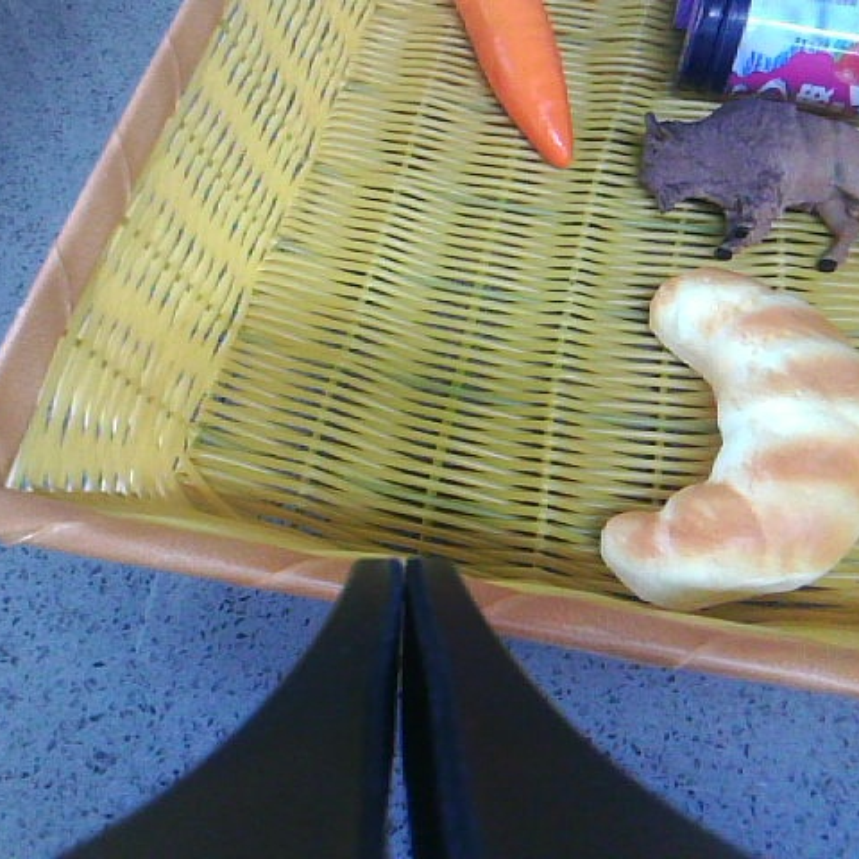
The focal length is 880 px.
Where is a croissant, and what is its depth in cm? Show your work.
Pixel: (773, 437)
Endpoints: (730, 602), (794, 299)
Size in pixels = sqrt((794 - 730)^2 + (602 - 299)^2) = 310 px
Physical size ≈ 9.3 cm
Depth = focal length * physical size / size in pixels = 880 * 9.3 / 310 = 26.4 cm
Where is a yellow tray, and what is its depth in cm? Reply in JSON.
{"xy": [120, 323], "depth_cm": 24.6}
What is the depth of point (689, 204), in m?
0.328
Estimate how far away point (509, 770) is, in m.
0.068
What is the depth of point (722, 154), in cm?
31.1
